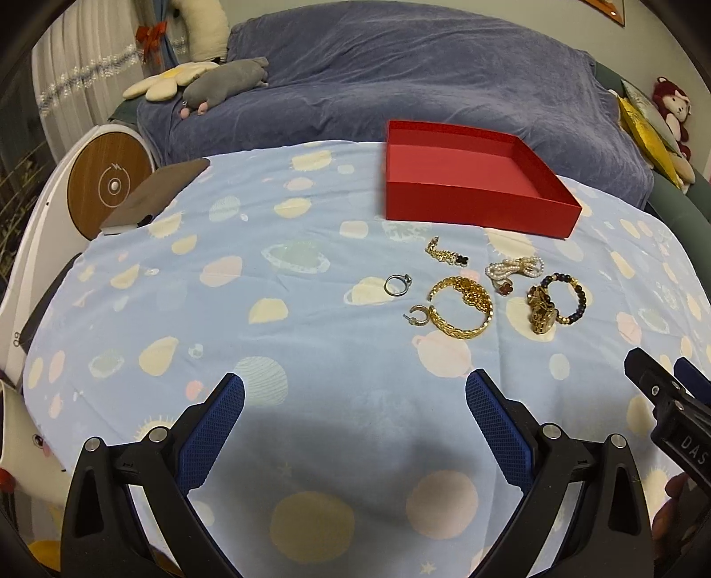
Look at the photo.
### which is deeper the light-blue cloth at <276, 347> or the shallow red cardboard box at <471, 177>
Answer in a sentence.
The shallow red cardboard box is further away.

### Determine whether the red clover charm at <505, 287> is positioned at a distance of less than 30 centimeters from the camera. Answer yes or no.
yes

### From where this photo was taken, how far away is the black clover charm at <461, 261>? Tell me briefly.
25.2 centimeters or so.

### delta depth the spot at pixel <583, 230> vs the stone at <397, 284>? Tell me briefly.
Roughly 4.6 centimeters farther from the camera.

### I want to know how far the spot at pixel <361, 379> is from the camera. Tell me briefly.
18.5 centimeters from the camera.

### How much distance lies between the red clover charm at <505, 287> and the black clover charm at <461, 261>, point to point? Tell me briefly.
Approximately 5.1 centimeters.

